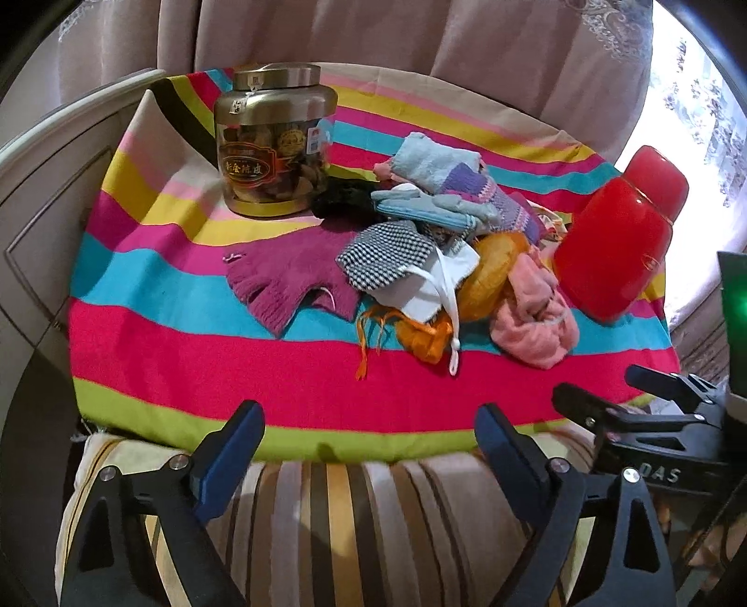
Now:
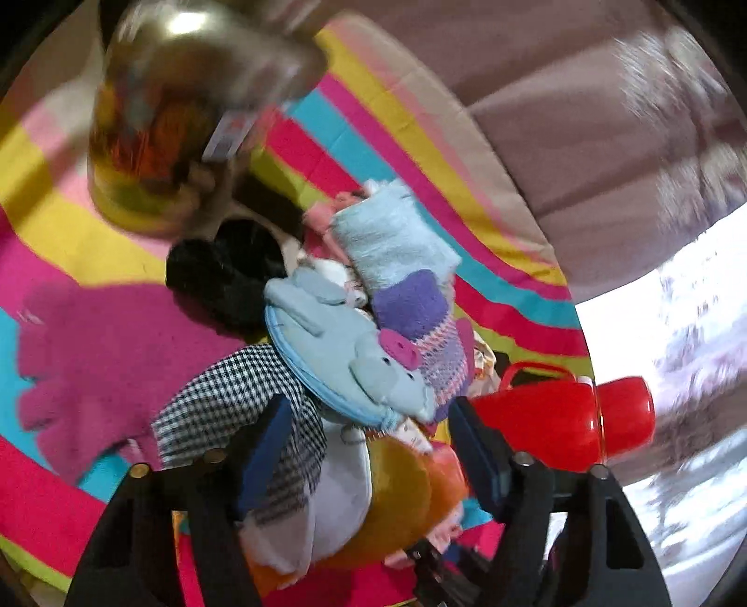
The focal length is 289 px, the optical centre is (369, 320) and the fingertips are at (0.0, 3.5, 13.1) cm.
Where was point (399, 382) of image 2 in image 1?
[464, 203]
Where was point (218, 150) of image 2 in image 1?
[312, 149]
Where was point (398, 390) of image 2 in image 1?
[466, 204]
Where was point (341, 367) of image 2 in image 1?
[428, 203]
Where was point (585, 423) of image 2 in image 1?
[633, 203]
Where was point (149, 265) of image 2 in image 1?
[298, 225]
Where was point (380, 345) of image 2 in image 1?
[447, 194]
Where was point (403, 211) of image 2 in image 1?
[424, 141]
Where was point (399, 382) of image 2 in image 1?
[464, 202]
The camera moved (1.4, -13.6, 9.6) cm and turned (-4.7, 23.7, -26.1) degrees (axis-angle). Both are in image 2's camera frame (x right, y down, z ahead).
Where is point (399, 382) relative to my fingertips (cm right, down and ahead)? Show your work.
In image 1: (464, 203)
Lens distortion: significant, but it mostly cancels in the depth
Without the rotation = (464, 203) rotated by (4.7, -23.7, 26.1) degrees = (391, 211)
Shift in y = 211 − 382 = -171 px
Pixels from centre = 211 − 320 = -109 px
Depth = (focal length × move down − pixels from centre × move ahead) / shift = (289 × (-13.6) − (-109) × 9.6) / (-171) = (-3930.4 − (-1046.4)) / (-171) = -2884 / (-171) = 16.9 cm
Right of the camera = (x − centre x) × depth / focal length = (399 − 369) × 16.9 / 289 = 1.8 cm
Down from the camera = (y − centre y) × depth / focal length = (382 − 320) × 16.9 / 289 = 3.6 cm
From the fingertips = (right, down, depth) − fingertips = (1.8, 3.6, 16.9) − (0.0, 3.5, 13.1) = (1.8, 0.1, 3.8) cm
Between the fingers? no
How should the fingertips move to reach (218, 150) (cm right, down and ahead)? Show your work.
In image 1: (312, 149)
Lens distortion: too large to triangulate
Estimated depth ≈ 11.3 cm
Right of the camera ≈ -7.6 cm
Down from the camera ≈ -8.6 cm
From the fingertips = (right, down, depth) − fingertips = (-7.6, -8.6, 11.3) − (0.0, 3.5, 13.1) = (-7.6, -12.1, -1.8) cm
Between the fingers? no
